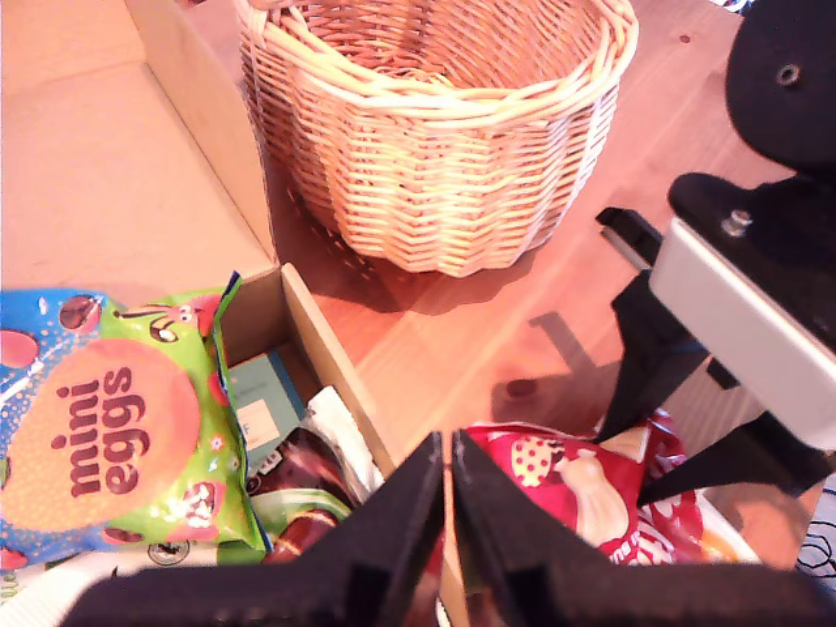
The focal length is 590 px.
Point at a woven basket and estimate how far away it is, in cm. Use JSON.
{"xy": [436, 127], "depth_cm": 23.3}
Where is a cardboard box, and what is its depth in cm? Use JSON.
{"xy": [135, 199], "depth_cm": 26.9}
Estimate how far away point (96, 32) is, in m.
0.324
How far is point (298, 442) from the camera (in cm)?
24.0
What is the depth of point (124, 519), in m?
0.198
